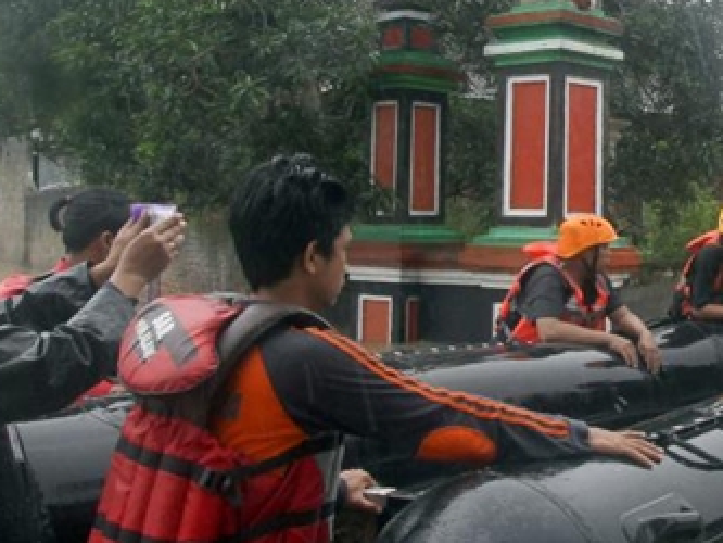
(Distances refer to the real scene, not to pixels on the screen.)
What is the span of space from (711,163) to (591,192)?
9.85ft

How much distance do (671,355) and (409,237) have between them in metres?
5.00

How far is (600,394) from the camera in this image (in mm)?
4910

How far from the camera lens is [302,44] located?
9.93 meters

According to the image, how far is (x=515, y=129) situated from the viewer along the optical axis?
376 inches

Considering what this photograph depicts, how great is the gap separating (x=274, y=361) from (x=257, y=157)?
8.13 metres

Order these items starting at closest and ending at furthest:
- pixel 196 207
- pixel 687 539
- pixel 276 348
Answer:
pixel 276 348 → pixel 687 539 → pixel 196 207

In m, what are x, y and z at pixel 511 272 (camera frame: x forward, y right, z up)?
(9.46, 1.18, -0.01)

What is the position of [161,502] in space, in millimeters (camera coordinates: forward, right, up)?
(2411, -383, -450)

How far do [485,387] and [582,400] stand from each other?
52 centimetres

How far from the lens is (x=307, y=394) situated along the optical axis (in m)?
2.38

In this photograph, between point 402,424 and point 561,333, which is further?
point 561,333

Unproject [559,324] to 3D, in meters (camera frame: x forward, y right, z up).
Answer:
(5.26, 0.87, -0.23)

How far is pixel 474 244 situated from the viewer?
981 cm

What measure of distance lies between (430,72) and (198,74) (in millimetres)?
1992

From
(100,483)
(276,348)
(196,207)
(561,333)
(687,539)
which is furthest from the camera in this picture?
(196,207)

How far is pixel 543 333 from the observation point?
207 inches

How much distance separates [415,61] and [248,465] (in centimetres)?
838

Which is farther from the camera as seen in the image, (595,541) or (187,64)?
(187,64)

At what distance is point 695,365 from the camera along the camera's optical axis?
5617 millimetres

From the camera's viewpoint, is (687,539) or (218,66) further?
(218,66)

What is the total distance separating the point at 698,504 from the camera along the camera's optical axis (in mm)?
3014

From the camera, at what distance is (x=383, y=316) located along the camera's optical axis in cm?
1045
